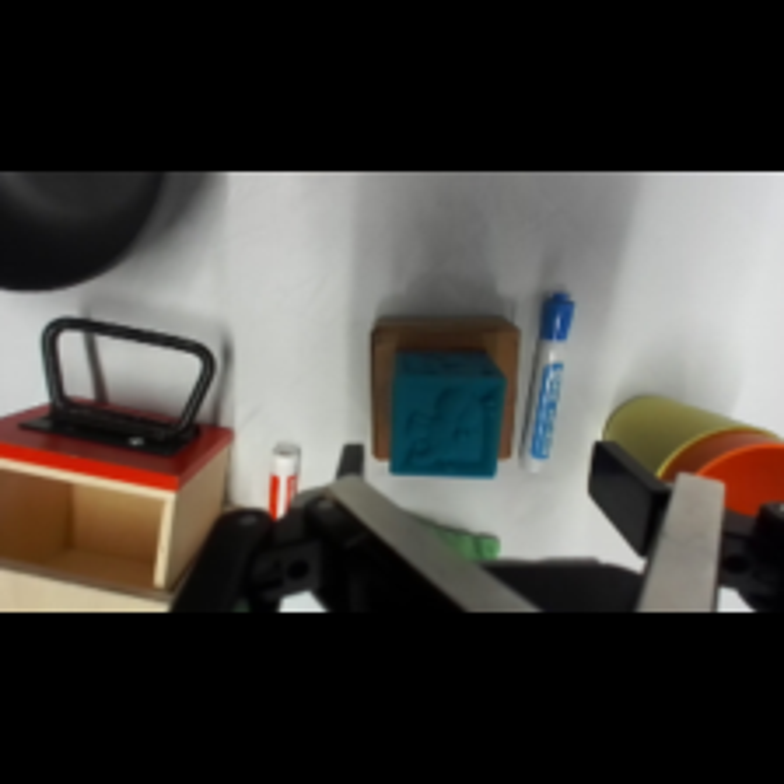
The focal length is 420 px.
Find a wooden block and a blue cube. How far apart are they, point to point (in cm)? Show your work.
Wooden block: pixel (498, 337), depth ~ 24.7 cm
Blue cube: pixel (446, 411), depth ~ 20.5 cm
Offset across the image ~ 5.5 cm
Depth offset = 24.7 - 20.5 = 4.2 cm
Total distance = sqrt(offset across the image**2 + depth offset**2) = sqrt(5.5**2 + 4.2**2) = 6.9 cm
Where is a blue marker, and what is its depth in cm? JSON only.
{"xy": [558, 313], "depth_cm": 26.4}
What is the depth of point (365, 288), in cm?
27.4
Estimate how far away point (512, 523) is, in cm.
32.5
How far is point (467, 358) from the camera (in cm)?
23.2
